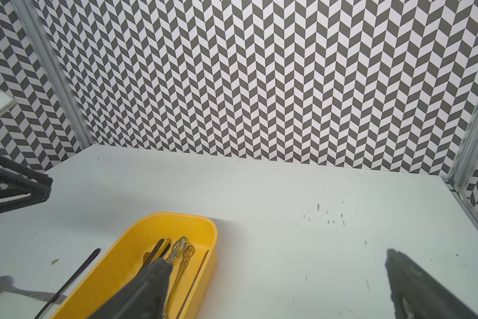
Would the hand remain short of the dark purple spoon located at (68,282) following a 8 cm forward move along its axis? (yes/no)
Yes

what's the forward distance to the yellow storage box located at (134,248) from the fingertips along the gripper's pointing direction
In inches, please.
Around 8.1 in to go.

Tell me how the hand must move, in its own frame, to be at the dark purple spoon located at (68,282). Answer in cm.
The gripper should go 31.8 cm left, 27.0 cm down and 15.8 cm forward.

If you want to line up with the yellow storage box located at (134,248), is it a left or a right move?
Left, judging by the image.

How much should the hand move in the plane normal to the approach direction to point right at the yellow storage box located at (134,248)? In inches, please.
Go 9.1 in left and 10.0 in down.

